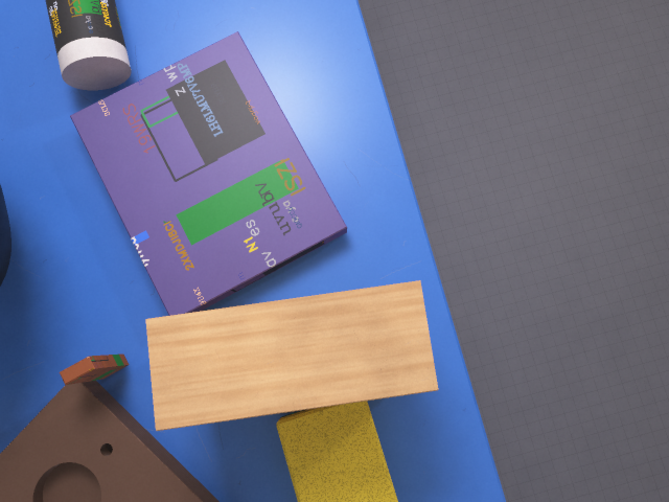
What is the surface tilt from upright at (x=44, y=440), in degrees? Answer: ~90 degrees
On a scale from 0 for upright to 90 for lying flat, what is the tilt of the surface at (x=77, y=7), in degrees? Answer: ~81 degrees
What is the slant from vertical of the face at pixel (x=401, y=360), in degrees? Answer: ~90 degrees
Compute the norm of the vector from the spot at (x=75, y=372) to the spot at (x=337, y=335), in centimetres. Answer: ~17 cm
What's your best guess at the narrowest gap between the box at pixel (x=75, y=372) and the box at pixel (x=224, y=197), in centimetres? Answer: ~5 cm
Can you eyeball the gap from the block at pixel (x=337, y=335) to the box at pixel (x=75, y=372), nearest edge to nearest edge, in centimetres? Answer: ~5 cm
